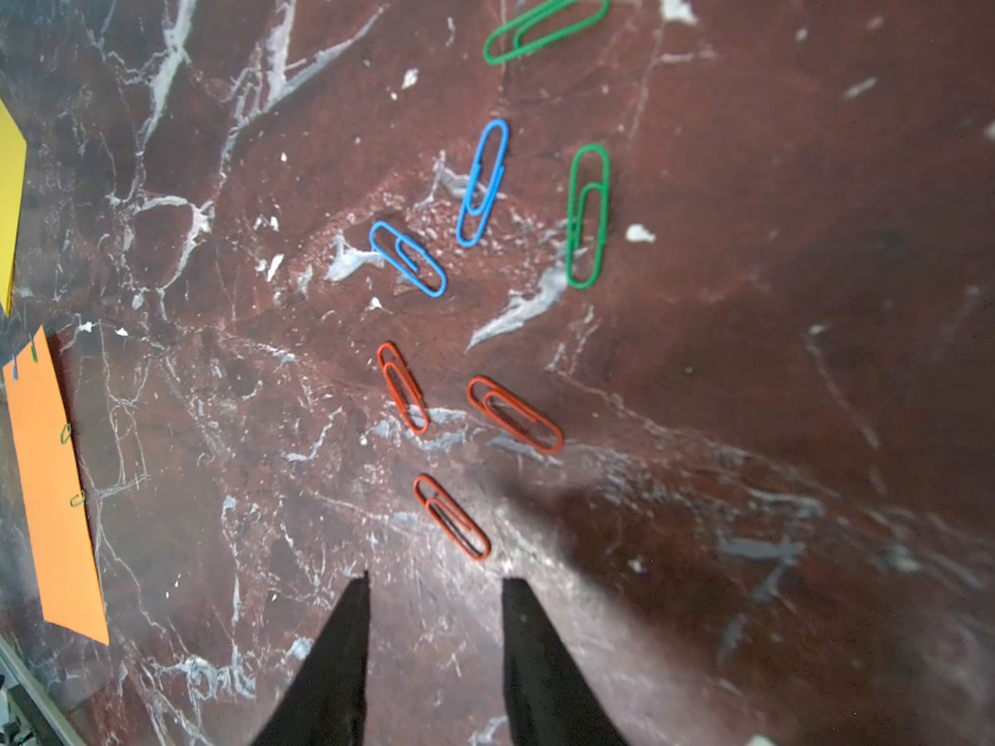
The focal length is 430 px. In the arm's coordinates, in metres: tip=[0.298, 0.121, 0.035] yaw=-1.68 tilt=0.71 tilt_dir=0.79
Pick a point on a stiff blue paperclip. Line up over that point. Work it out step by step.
Stiff blue paperclip: pixel (498, 124)
Where the gripper would land: (492, 552)
Error right in the image ~ 0.003 m
Error up in the image ~ 0.104 m
Image right, in the arm's axes = (cos(yaw), sin(yaw)) = (cos(-1.68), sin(-1.68)) = (-0.109, -0.994)
Image up, in the arm's axes = (-sin(yaw), cos(yaw)) = (0.994, -0.109)
Move = error right * image right + error up * image up = 0.003 * (-0.109, -0.994) + 0.104 * (0.994, -0.109) = (0.103, -0.014) m
Goal = tip + move = (0.298, 0.121) + (0.103, -0.014) = (0.401, 0.107) m
Distance to move = sqrt(0.103**2 + (-0.014)**2) = 0.104 m
Lined up to begin with (within 0.02 m)? 0.104 >= 0.02, so no
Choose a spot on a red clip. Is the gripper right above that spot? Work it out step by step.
Red clip: pixel (451, 517)
Where the gripper would land: (492, 552)
Error right in the image ~ -0.013 m
Error up in the image ~ 0.007 m
Image right, in the arm's axes = (cos(yaw), sin(yaw)) = (cos(-1.68), sin(-1.68)) = (-0.109, -0.994)
Image up, in the arm's axes = (-sin(yaw), cos(yaw)) = (0.994, -0.109)
Move = error right * image right + error up * image up = -0.013 * (-0.109, -0.994) + 0.007 * (0.994, -0.109) = (0.008, 0.012) m
Goal = tip + move = (0.298, 0.121) + (0.008, 0.012) = (0.306, 0.133) m
Distance to move = sqrt(0.008**2 + 0.012**2) = 0.014 m
Lined up (within 0.02 m)? 0.014 < 0.02, so yes
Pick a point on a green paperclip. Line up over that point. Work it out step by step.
Green paperclip: pixel (554, 4)
Where the gripper would land: (492, 552)
Error right in the image ~ 0.017 m
Error up in the image ~ 0.125 m
Image right, in the arm's axes = (cos(yaw), sin(yaw)) = (cos(-1.68), sin(-1.68)) = (-0.109, -0.994)
Image up, in the arm's axes = (-sin(yaw), cos(yaw)) = (0.994, -0.109)
Move = error right * image right + error up * image up = 0.017 * (-0.109, -0.994) + 0.125 * (0.994, -0.109) = (0.122, -0.031) m
Goal = tip + move = (0.298, 0.121) + (0.122, -0.031) = (0.420, 0.090) m
Distance to move = sqrt(0.122**2 + (-0.031)**2) = 0.126 m
Lined up to begin with (within 0.02 m)? 0.126 >= 0.02, so no
